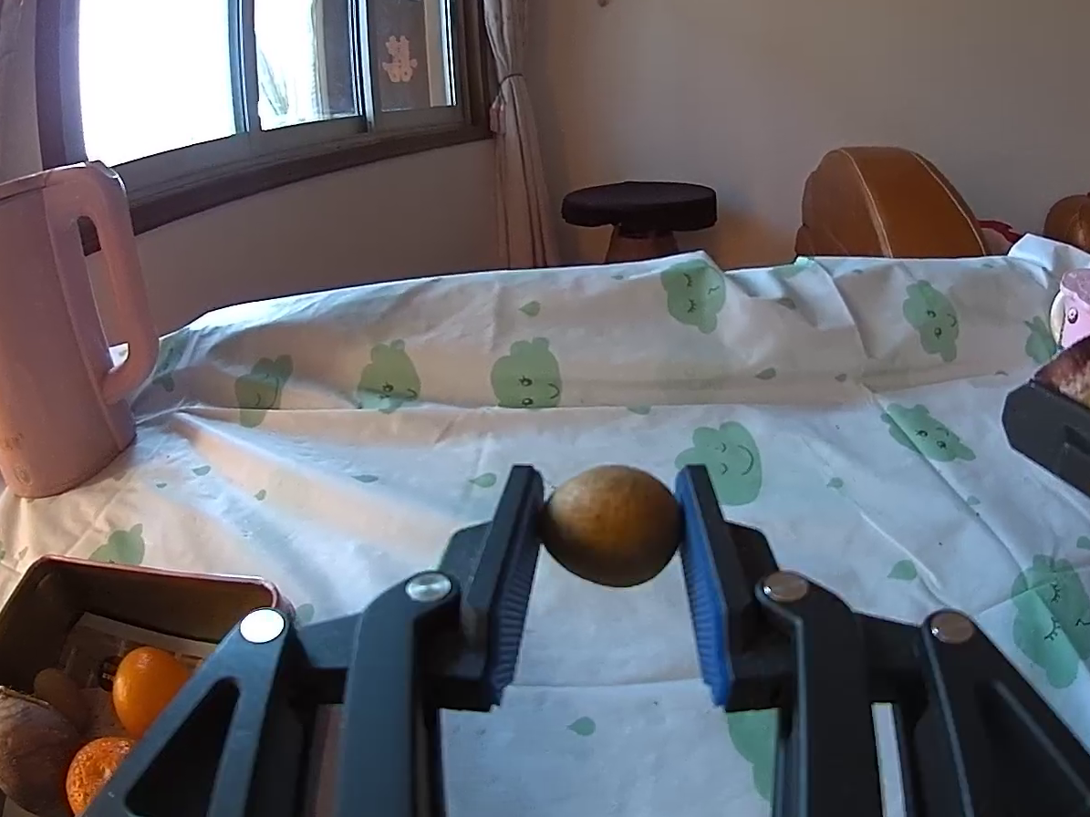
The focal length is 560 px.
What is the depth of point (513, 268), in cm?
236.7
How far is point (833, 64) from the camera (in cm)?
200.7
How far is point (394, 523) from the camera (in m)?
0.237
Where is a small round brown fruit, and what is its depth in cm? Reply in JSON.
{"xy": [613, 525], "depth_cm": 9.9}
